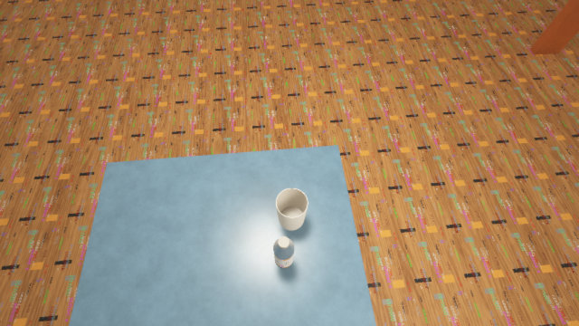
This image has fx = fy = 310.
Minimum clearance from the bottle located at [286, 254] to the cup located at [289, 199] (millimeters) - 60 mm
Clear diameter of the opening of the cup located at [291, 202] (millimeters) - 96 mm
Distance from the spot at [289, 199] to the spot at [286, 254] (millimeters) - 224 mm
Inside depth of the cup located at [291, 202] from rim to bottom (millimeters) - 131 mm
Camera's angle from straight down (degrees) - 31°
